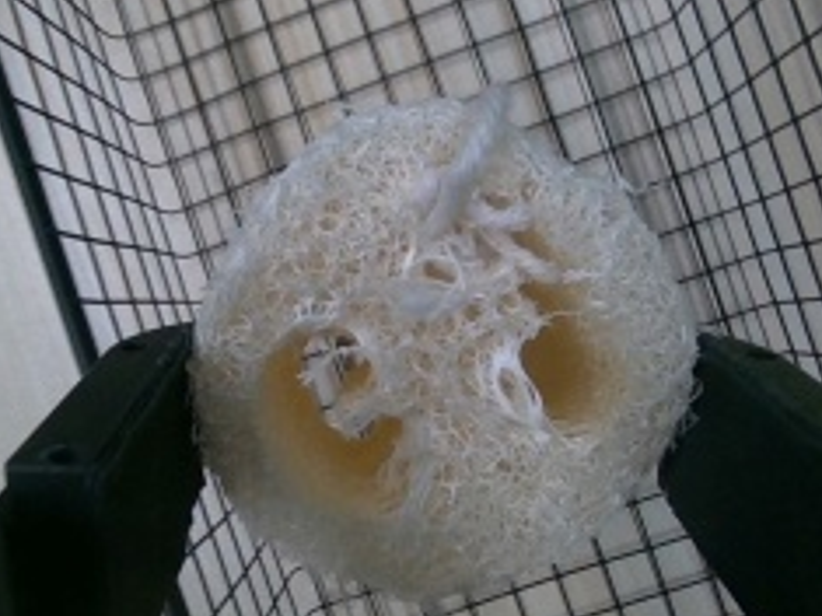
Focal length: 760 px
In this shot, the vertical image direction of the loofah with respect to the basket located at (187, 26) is down.
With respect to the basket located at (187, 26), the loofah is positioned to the right in the frame.
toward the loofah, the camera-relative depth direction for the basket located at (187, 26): closer
